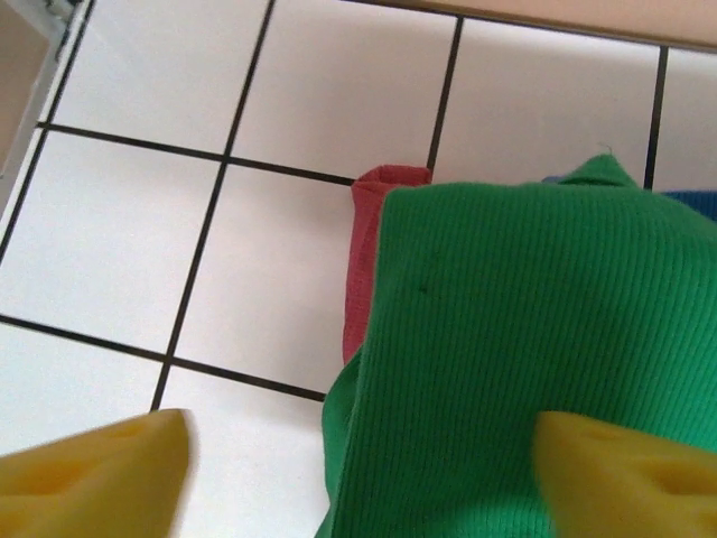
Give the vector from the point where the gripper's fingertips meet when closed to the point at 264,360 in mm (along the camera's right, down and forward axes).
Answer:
(-42, 6, 105)

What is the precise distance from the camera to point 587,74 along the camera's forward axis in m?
0.21

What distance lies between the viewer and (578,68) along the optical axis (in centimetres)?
21.5

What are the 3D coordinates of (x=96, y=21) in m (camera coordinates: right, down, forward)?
(-0.141, -0.136, 0.238)

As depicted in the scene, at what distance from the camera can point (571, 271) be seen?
0.09 m

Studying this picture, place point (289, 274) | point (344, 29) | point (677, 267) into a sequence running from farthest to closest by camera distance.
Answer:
point (344, 29)
point (289, 274)
point (677, 267)

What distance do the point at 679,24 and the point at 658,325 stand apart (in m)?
0.21

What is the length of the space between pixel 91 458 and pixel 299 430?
0.425 ft

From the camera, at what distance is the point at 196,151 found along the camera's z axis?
22.0cm

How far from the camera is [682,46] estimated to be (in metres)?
0.21

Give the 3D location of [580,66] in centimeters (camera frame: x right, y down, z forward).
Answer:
(11.0, -10.0, 21.5)

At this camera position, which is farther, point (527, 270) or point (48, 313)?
point (48, 313)

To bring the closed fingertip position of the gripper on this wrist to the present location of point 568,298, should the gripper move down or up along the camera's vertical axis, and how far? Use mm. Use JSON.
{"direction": "up", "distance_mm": 29}

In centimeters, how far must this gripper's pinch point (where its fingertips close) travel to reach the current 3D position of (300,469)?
11.1

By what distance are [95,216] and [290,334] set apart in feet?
0.38

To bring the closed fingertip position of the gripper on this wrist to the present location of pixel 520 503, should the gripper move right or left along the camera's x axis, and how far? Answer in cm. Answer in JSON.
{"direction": "right", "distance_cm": 3.3}

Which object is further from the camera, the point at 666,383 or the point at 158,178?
the point at 158,178

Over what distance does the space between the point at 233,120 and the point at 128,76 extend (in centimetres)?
6.5

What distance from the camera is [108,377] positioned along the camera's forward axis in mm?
202

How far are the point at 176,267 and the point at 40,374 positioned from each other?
0.08 metres

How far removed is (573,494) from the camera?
8.1cm

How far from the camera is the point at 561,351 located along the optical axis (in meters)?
0.09

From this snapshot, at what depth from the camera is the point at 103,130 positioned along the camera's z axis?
0.23 m

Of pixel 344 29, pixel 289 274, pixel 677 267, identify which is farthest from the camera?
pixel 344 29

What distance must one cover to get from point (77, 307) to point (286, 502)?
133 millimetres

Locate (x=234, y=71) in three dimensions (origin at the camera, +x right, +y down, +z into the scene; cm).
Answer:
(-6.3, -10.3, 22.7)
